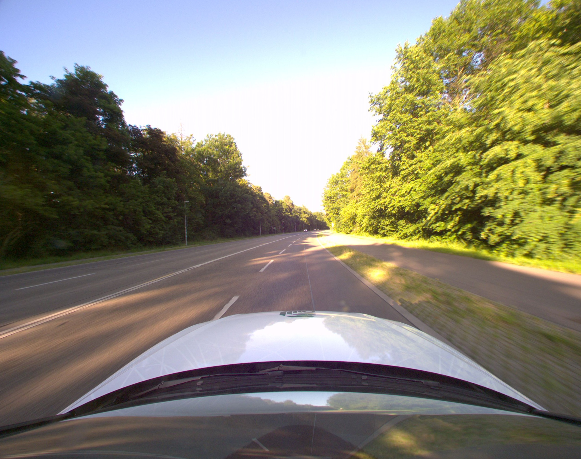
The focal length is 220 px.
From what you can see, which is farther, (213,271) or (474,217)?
(474,217)

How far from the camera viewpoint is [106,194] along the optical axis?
16763 millimetres

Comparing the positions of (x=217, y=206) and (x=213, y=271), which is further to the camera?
(x=217, y=206)

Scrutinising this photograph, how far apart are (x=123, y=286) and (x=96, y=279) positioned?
6.09 feet

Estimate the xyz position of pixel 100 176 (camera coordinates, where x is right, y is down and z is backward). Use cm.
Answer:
(-1299, -345, -1455)

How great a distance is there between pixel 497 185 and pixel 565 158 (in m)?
1.77

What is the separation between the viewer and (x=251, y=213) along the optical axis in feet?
146

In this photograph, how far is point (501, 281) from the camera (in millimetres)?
5648

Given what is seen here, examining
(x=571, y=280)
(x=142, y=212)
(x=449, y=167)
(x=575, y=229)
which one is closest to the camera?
(x=571, y=280)

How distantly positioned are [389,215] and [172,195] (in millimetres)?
23739

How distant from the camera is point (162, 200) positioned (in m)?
23.0

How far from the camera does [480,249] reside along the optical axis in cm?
1072

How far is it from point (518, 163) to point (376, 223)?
625 inches

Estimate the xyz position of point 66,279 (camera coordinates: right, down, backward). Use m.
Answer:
(-7.55, 1.68, -7.19)

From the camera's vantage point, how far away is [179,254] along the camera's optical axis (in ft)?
48.6

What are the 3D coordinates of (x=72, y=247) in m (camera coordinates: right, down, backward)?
(-16.22, 1.39, -15.84)

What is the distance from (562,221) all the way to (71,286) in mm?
15565

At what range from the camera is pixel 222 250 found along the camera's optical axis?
16.4 meters

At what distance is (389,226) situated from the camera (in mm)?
22710

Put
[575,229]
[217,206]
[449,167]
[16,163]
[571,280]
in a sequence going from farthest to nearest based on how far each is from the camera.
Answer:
[217,206], [16,163], [449,167], [575,229], [571,280]

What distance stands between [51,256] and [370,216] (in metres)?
28.0

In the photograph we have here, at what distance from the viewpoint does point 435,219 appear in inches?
535

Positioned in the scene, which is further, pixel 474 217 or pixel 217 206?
pixel 217 206
